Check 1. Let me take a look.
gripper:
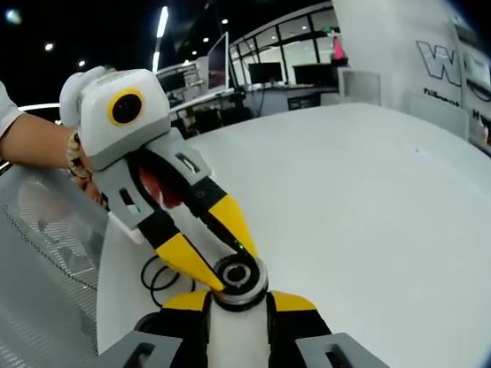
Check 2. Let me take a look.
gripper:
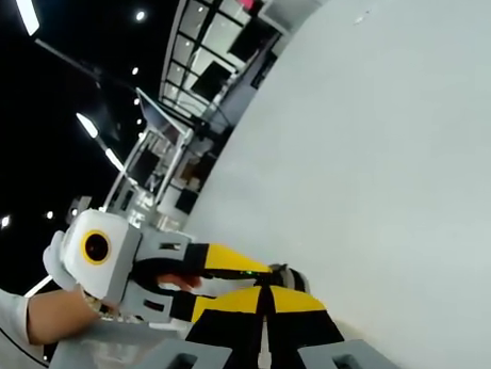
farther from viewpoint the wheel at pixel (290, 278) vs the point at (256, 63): the point at (256, 63)
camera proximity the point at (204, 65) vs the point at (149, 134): the point at (204, 65)
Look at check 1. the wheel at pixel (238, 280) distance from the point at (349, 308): 3.3 inches
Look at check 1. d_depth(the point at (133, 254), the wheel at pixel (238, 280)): 2.3 inches
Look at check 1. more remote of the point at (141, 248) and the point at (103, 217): the point at (103, 217)
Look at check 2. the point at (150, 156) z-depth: 132.2 inches
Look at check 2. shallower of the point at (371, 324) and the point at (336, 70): the point at (371, 324)
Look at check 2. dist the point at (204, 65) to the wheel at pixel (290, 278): 178.8 inches
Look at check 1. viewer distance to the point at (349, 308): 3.7 inches
